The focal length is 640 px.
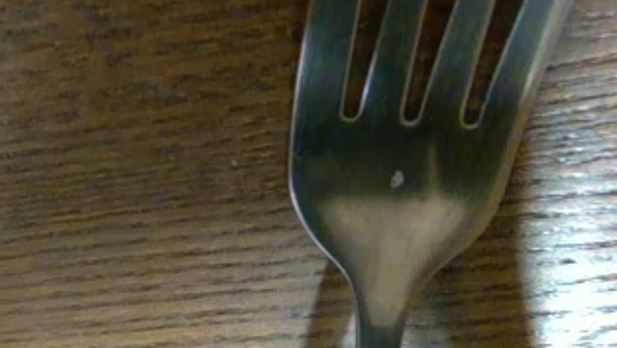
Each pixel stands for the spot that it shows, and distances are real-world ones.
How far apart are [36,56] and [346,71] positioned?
0.033 meters

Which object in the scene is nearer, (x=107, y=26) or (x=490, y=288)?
(x=107, y=26)

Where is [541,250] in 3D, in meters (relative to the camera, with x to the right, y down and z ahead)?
(0.028, 0.010, 0.083)

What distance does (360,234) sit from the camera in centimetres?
7.7

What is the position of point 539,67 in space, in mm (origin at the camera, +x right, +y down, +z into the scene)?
(24, -11, 72)

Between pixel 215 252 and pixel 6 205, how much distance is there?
0.085 ft

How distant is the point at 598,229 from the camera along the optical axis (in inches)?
3.24

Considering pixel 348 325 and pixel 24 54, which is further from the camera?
pixel 348 325

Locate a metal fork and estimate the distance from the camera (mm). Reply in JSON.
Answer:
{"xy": [415, 174], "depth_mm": 75}

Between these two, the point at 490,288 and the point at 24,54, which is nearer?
the point at 24,54

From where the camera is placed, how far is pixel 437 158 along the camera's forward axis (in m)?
0.075

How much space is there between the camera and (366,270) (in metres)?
0.079

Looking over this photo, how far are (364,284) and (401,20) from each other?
3.1 centimetres

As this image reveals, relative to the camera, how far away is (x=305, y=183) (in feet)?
0.243

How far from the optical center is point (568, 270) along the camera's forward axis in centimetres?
8.5

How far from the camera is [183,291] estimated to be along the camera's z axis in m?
0.080

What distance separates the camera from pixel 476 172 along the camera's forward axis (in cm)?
7.6
